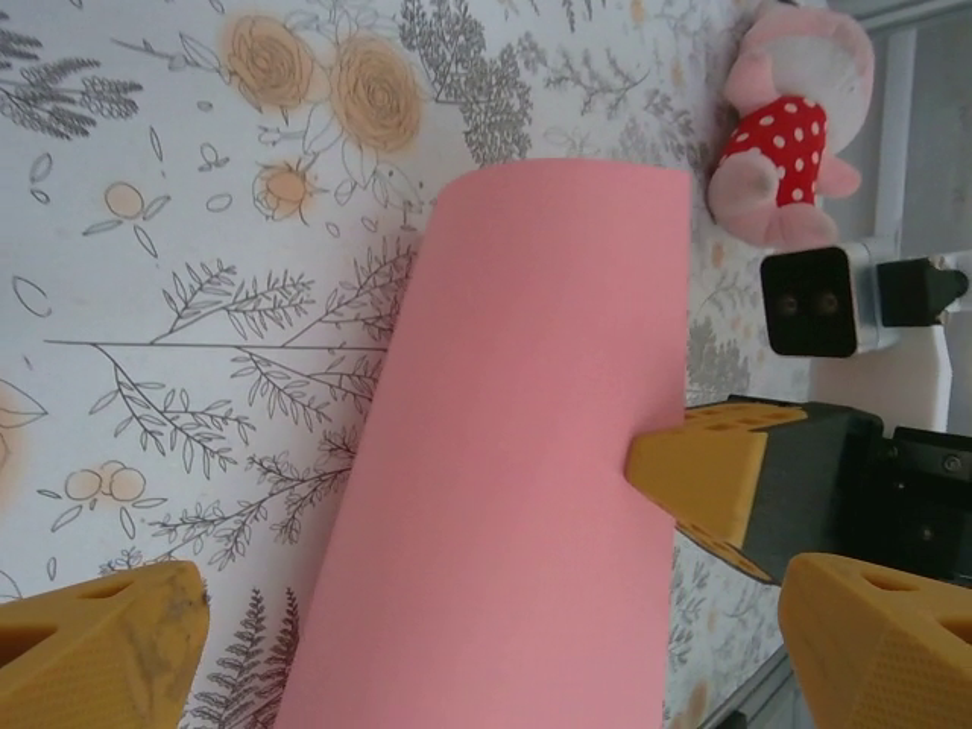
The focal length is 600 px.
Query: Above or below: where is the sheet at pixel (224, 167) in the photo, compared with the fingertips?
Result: above
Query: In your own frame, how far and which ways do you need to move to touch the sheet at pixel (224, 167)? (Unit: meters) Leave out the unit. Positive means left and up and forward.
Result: (0.080, 0.049, 0.116)
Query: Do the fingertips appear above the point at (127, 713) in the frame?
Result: yes
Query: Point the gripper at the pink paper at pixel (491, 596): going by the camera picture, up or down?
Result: down
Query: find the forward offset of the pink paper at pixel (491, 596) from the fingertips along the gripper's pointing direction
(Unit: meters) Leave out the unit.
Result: 0.056
